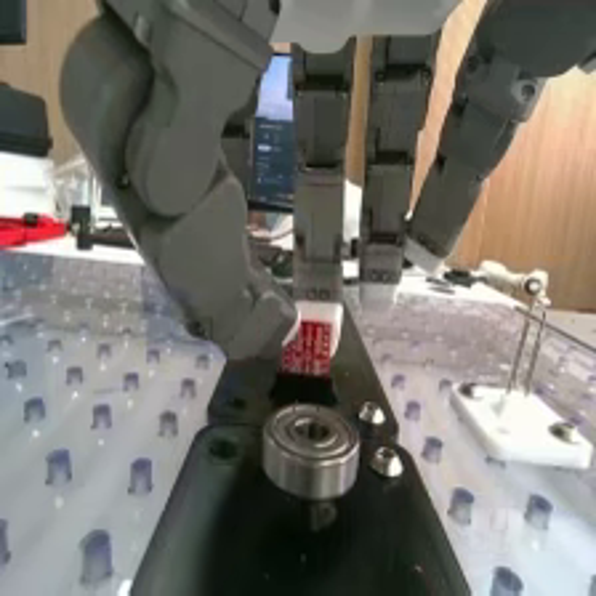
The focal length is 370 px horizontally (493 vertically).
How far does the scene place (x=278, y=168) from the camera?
3.200 feet

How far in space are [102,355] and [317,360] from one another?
0.11 m

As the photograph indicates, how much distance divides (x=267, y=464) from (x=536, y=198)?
3.09m

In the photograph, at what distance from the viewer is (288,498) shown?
93 mm

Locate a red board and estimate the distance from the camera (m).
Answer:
(307,349), 0.149 m

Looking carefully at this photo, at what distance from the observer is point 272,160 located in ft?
3.21

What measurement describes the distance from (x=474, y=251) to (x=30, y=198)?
2.51 meters

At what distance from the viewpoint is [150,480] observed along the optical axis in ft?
0.35

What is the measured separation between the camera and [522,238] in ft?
8.67

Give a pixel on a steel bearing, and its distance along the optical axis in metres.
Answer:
(309, 453), 0.084 metres

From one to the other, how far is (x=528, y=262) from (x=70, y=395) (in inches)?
121.82

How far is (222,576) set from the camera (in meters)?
0.07

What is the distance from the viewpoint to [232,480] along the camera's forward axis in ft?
0.32

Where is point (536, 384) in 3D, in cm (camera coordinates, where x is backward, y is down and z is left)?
(-20.0, 3.7, -12.9)

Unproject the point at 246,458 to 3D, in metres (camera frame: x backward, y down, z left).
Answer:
(-0.105, 0.035, 0.016)

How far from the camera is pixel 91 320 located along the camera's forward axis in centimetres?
21.9

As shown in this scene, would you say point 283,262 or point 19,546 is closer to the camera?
point 19,546

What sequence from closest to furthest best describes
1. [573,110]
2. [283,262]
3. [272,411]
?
[272,411] < [283,262] < [573,110]

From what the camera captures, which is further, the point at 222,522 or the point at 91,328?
the point at 91,328
